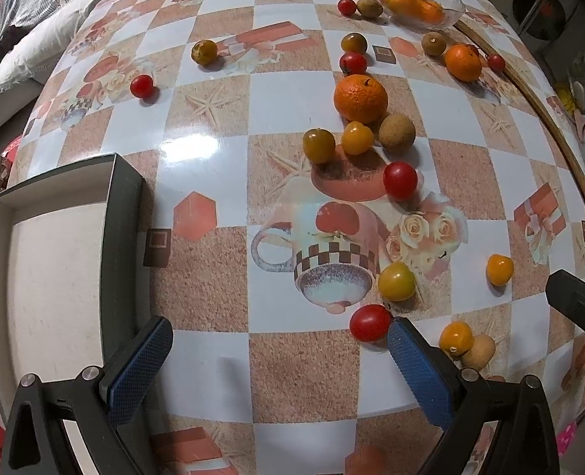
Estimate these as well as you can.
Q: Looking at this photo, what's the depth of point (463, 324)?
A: Close to 131 millimetres.
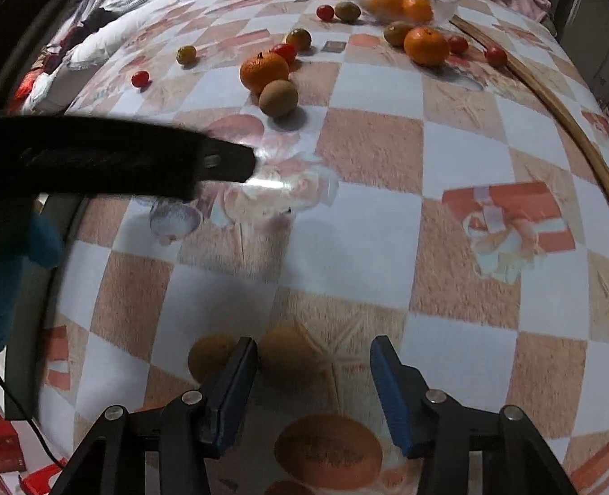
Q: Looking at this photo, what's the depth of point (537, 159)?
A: Close to 142 millimetres.
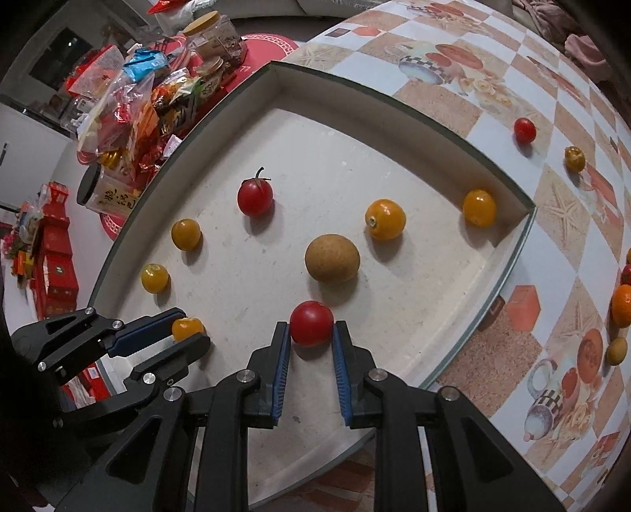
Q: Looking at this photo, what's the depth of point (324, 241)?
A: Close to 116 millimetres.
